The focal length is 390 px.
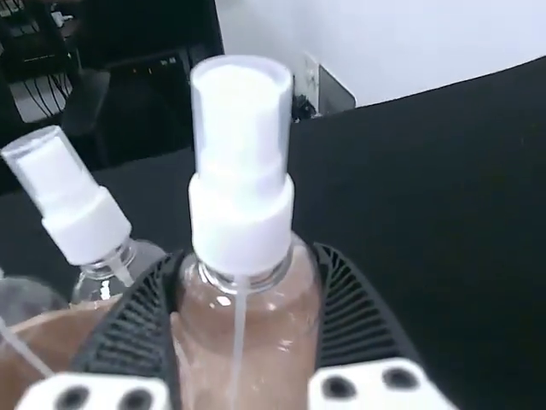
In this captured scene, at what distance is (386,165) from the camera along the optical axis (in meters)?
0.308

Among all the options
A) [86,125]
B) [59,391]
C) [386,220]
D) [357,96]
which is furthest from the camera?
[357,96]

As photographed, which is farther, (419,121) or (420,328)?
(419,121)

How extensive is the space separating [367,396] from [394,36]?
2.841 ft

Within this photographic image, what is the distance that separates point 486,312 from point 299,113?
1.342 meters

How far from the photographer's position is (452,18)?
0.631 meters

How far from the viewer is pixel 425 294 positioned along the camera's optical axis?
226 mm

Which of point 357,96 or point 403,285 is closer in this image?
point 403,285

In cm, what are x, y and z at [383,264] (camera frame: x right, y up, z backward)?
(7.3, -4.1, -24.4)

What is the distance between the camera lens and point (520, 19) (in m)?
0.505

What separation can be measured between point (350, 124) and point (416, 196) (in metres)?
0.105

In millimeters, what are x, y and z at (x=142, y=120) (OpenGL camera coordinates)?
(-313, 196, -967)

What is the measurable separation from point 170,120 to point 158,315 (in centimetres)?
101.2

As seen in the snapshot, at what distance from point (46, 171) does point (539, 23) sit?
581mm

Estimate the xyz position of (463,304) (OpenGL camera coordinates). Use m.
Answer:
(0.110, -0.059, -0.218)

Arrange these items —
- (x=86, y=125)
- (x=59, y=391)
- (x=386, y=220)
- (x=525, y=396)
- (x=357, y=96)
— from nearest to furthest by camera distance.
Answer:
(x=59, y=391), (x=525, y=396), (x=386, y=220), (x=86, y=125), (x=357, y=96)

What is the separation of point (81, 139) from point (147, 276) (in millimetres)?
689

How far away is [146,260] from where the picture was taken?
157 mm

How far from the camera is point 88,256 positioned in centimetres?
13.9

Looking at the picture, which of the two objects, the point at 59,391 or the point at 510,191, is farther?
the point at 510,191

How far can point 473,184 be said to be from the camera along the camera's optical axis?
0.922 feet

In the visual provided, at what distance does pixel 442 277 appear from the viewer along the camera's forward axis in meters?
0.232

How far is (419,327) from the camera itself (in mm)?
212
